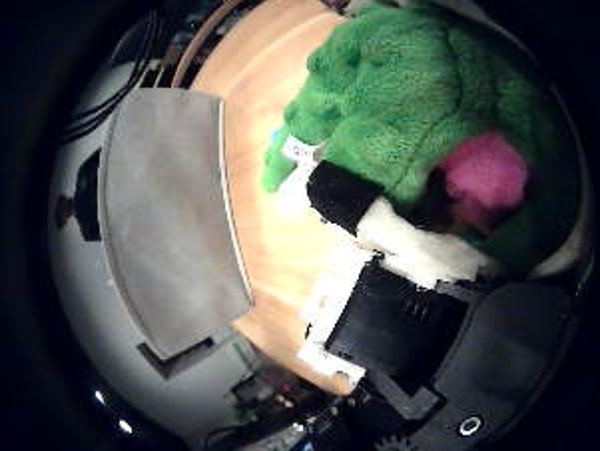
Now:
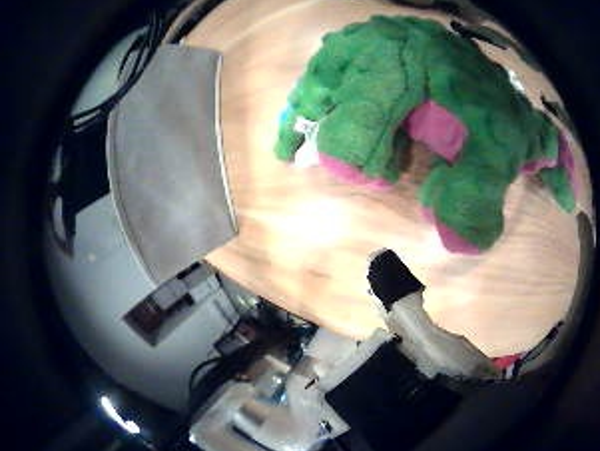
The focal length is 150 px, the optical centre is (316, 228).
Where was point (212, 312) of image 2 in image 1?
[231, 355]
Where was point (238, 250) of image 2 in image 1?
[254, 318]
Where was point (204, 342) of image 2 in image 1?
[221, 385]
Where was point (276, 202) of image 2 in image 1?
[296, 284]
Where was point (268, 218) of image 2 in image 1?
[288, 299]
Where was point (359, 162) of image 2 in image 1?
moved
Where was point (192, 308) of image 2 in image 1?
[210, 349]
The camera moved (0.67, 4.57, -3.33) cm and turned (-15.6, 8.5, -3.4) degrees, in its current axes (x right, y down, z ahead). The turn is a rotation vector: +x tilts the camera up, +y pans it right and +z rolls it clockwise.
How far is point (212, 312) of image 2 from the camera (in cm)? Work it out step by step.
In image 1: (231, 355)
Lens distortion: too large to triangulate
Estimated depth ≈ 267.7 cm
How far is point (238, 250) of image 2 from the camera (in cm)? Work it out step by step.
In image 1: (254, 318)
Lens distortion: too large to triangulate
Estimated depth ≈ 28.1 cm
